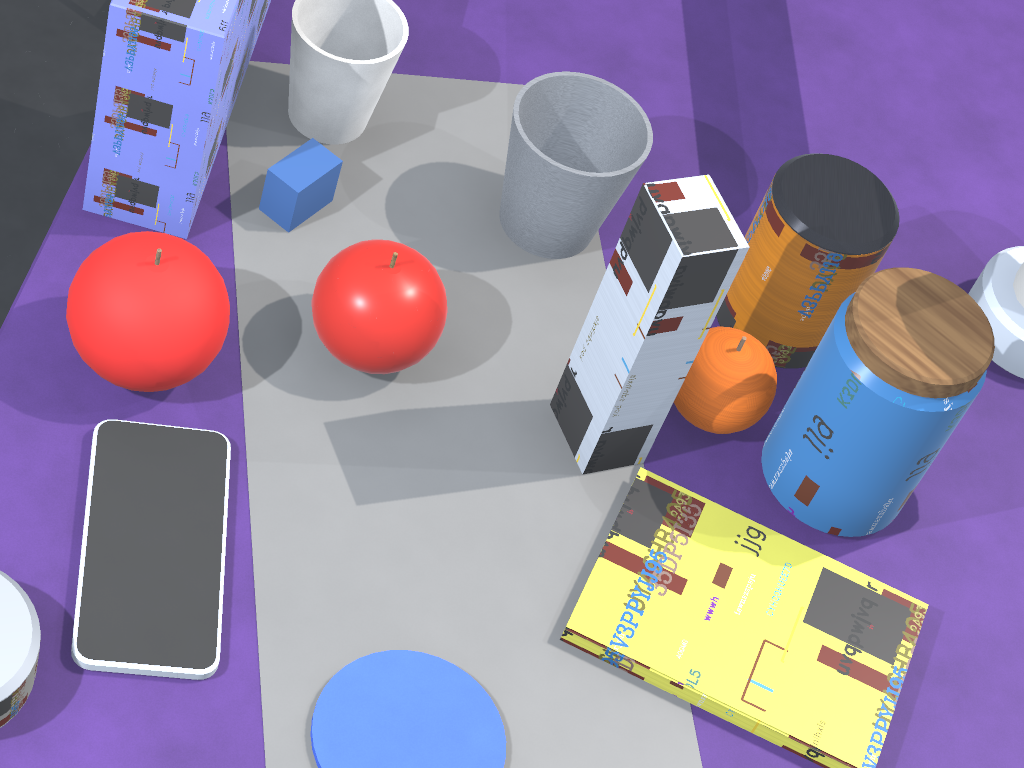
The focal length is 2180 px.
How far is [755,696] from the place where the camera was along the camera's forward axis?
110.3 centimetres

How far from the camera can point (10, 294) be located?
219.3 cm

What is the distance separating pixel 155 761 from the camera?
1.01 m

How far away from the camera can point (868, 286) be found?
3.667ft

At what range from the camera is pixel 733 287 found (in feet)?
4.08

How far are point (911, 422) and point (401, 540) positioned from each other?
0.27m

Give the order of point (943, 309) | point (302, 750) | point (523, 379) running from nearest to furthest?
point (302, 750), point (943, 309), point (523, 379)

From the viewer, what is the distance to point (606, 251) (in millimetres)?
1285

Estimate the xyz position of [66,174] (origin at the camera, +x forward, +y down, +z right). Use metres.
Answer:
(2.308, -0.222, -0.471)

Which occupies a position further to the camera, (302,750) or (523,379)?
(523,379)

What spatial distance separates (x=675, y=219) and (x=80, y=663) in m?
0.35

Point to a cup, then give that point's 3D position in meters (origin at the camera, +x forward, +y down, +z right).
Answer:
(336, 83), at (1.235, -0.170, -0.099)

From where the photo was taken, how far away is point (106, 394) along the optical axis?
1136 mm

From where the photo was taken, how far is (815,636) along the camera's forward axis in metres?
1.14

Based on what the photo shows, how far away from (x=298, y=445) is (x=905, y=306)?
0.32m

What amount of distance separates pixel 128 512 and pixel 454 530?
0.17 metres

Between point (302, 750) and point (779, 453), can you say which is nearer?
point (302, 750)

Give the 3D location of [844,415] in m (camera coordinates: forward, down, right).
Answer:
(1.123, 0.016, 0.171)

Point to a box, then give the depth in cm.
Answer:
(647,321), 108.2 cm
